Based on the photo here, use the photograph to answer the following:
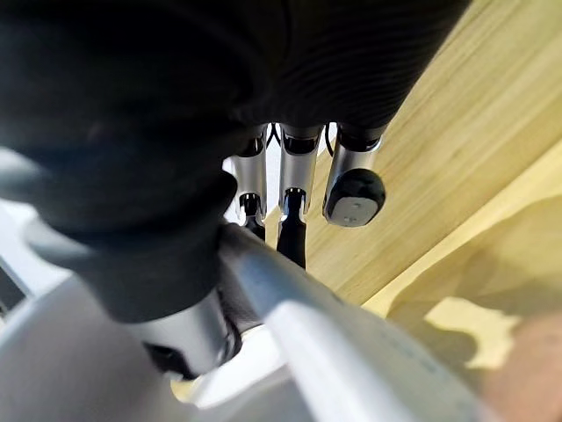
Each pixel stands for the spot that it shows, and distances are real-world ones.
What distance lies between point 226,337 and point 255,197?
0.208 feet

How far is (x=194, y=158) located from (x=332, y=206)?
0.074 meters

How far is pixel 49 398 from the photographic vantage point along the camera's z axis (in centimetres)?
6.3

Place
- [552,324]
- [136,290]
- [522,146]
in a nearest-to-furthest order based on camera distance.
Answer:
[136,290] → [552,324] → [522,146]

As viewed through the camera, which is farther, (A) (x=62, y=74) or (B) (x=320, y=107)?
(B) (x=320, y=107)

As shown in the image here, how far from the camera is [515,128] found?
112 millimetres

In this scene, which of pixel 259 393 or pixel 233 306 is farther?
pixel 259 393

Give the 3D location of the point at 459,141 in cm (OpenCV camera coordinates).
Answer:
(8.4, -3.5, 11.9)

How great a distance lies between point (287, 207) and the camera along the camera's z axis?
133 mm

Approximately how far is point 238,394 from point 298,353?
0.275ft

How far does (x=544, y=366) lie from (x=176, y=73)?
96 mm

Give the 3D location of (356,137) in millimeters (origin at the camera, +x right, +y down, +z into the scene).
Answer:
(30, -30, 95)

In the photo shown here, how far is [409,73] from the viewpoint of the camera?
62 mm

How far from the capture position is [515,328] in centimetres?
9.8

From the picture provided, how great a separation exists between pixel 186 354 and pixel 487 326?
0.117m

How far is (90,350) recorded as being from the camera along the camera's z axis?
0.070 meters

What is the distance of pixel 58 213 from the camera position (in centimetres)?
4.6

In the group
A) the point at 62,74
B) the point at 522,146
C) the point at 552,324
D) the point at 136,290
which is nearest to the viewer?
the point at 62,74

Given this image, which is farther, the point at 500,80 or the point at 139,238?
the point at 500,80

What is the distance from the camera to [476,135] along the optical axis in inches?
4.58

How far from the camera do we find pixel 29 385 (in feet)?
0.204

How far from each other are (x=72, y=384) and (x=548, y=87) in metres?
0.188

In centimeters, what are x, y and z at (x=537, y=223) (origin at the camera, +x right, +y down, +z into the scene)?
(11.8, 0.1, 11.6)
